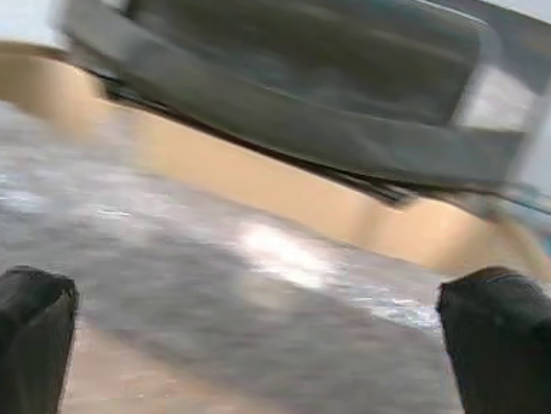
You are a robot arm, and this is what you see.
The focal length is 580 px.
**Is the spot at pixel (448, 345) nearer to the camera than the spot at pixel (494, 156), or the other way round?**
spot at pixel (448, 345)

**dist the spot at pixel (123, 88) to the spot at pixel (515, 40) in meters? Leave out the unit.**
0.311

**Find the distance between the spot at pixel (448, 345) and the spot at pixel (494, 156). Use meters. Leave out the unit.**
0.398

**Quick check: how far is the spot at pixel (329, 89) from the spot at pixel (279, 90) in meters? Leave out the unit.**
0.040

